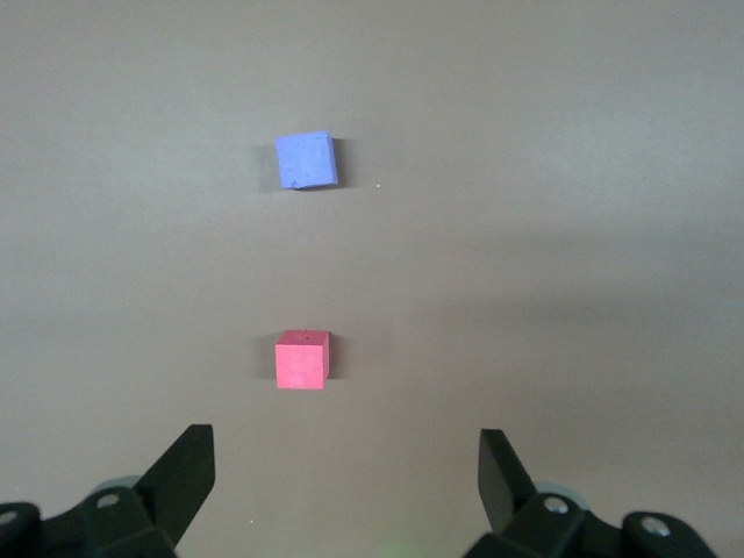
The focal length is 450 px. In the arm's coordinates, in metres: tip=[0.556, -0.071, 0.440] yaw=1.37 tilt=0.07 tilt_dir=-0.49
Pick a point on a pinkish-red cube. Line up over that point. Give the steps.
Pinkish-red cube: at (303, 360)
Spot straight below the gripper: (374, 280)
Gap right in the image ≈ -0.089 m
Gap up in the image ≈ -0.094 m
Image right, in the arm's axes = (cos(yaw), sin(yaw)) = (cos(1.37), sin(1.37)) = (0.199, 0.980)
Image up, in the arm's axes = (-sin(yaw), cos(yaw)) = (-0.980, 0.199)
Move = gap right × image right + gap up × image up = -0.089 × (0.199, 0.980) + (-0.094) × (-0.980, 0.199) = (0.074, -0.106) m
Goal = tip + move = (0.556, -0.071) + (0.074, -0.106) = (0.630, -0.177) m
Length of the move = √(0.074² + (-0.106)²) = 0.129 m
Already lined up (within 0.02 m)? 0.129 ≥ 0.02, so no
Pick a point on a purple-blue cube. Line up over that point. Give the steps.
Purple-blue cube: at (306, 154)
Spot straight below the gripper: (374, 280)
Gap right in the image ≈ -0.075 m
Gap up in the image ≈ 0.157 m
Image right, in the arm's axes = (cos(yaw), sin(yaw)) = (cos(1.37), sin(1.37)) = (0.199, 0.980)
Image up, in the arm's axes = (-sin(yaw), cos(yaw)) = (-0.980, 0.199)
Move = gap right × image right + gap up × image up = -0.075 × (0.199, 0.980) + 0.157 × (-0.980, 0.199) = (-0.169, -0.042) m
Goal = tip + move = (0.556, -0.071) + (-0.169, -0.042) = (0.387, -0.113) m
Length of the move = √((-0.169)² + (-0.042)²) = 0.174 m
Already lined up (within 0.02 m)? 0.174 ≥ 0.02, so no
